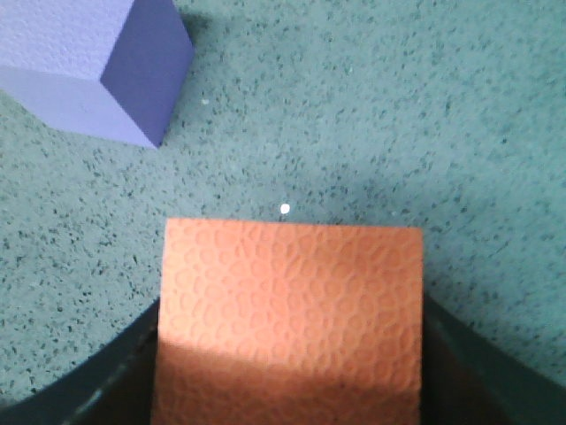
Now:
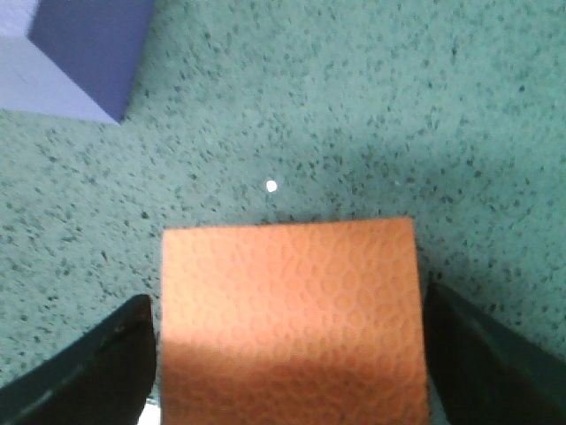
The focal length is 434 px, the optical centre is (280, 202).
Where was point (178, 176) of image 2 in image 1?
[204, 195]
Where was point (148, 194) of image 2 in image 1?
[177, 209]
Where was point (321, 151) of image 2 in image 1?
[329, 182]
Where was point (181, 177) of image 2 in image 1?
[207, 196]
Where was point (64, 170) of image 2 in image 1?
[105, 184]
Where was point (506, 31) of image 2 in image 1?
[493, 92]
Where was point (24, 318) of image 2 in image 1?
[60, 309]
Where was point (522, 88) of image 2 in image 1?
[504, 141]
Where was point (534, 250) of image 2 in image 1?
[510, 278]
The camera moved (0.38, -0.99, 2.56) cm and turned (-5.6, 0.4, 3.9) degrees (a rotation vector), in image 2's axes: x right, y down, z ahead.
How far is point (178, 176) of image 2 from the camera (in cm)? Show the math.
In image 1: (204, 195)
Lens distortion: small
Corrected for the turn = (204, 195) rotated by (5.6, -0.4, -3.9) degrees = (199, 158)
Shift in x = 199 - 178 = 21 px
Pixels from centre = 199 - 280 = -81 px
Depth = (focal length * move right - pixels from centre * move ahead) / shift = (434 * 0.38 - (-81) * 2.56) / 21 = (164.92 - (-207.36)) / 21 = 372.28 / 21 = 17.7 cm
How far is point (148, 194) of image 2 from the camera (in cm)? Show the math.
In image 1: (177, 209)
Lens distortion: small
Corrected for the turn = (177, 209) rotated by (5.6, -0.4, -3.9) degrees = (173, 174)
Shift in x = 173 - 148 = 25 px
Pixels from centre = 173 - 280 = -107 px
Depth = (focal length * move right - pixels from centre * move ahead) / shift = (434 * 0.38 - (-107) * 2.56) / 25 = (164.92 - (-273.92)) / 25 = 438.84 / 25 = 17.6 cm
